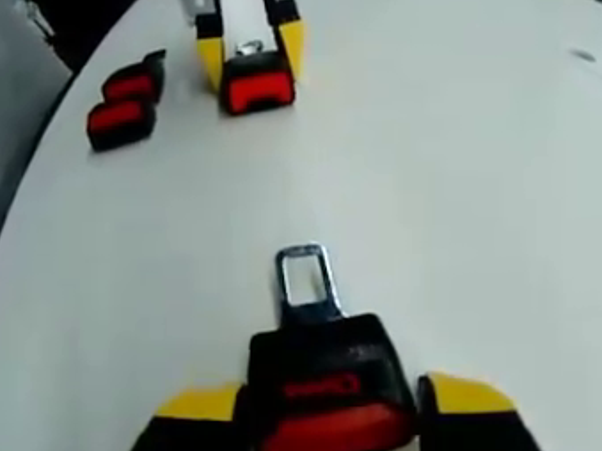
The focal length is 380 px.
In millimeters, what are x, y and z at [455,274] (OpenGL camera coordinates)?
(68, -22, -156)

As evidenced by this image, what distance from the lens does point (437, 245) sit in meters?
0.167

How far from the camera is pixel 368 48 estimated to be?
0.339 m

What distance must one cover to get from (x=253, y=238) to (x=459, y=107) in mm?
182

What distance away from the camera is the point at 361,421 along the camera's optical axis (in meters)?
0.093

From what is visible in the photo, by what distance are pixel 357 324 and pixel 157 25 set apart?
574 mm

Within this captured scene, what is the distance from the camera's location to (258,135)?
242 millimetres

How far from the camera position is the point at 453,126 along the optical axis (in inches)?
9.19

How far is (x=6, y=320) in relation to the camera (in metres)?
0.154

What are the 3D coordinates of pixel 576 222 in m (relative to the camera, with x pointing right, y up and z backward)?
(0.151, 0.001, -0.166)

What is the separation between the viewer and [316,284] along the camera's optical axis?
6.25 inches

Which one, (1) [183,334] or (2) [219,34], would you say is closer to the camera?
(1) [183,334]

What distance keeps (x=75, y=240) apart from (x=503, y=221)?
236 mm

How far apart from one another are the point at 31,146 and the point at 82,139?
93 mm

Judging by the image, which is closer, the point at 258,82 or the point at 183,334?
the point at 183,334

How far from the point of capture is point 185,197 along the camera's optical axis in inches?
8.09

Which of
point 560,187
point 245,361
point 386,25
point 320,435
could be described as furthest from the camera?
point 386,25

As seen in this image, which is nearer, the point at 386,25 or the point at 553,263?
the point at 553,263

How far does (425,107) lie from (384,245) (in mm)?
135

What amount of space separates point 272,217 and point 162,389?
9.9 cm

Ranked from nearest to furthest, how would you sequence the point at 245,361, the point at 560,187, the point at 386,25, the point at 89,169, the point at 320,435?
the point at 320,435
the point at 245,361
the point at 560,187
the point at 89,169
the point at 386,25

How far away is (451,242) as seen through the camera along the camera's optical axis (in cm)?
16.8

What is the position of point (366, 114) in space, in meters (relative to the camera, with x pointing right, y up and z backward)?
(0.045, 0.077, -0.250)
